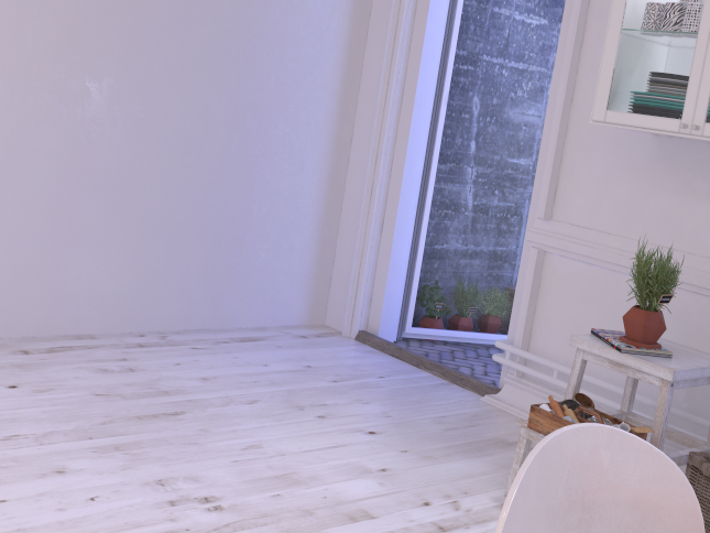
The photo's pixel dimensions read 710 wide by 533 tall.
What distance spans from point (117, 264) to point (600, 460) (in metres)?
3.43

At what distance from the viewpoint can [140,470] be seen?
298 centimetres

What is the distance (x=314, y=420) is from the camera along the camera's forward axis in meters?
3.66

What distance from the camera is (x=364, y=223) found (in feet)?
16.1

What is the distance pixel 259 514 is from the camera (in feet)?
9.18

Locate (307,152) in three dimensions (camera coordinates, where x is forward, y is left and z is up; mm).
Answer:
(4867, 235, 569)

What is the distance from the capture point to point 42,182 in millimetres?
4065

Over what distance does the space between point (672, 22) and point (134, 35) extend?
224 centimetres

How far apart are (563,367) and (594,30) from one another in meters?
1.36

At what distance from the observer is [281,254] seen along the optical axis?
16.1ft

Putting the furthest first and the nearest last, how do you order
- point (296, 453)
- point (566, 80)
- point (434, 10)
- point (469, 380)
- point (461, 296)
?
point (461, 296) → point (434, 10) → point (469, 380) → point (566, 80) → point (296, 453)

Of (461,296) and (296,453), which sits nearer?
(296,453)

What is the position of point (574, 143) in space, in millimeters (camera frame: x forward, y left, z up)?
(3931, -893, 500)

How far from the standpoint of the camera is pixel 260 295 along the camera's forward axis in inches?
192

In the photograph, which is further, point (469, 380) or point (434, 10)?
point (434, 10)

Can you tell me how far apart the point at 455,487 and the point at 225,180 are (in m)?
2.03

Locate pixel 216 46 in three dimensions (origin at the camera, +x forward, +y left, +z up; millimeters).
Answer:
(4420, 627, 994)

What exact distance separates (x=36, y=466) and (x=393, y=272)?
7.69 ft

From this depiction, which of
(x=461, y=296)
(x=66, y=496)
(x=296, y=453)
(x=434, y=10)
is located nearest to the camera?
(x=66, y=496)

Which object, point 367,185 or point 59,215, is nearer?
point 59,215

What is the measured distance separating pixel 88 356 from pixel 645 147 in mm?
2372

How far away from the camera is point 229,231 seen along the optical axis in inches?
184

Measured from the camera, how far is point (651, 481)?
1257mm
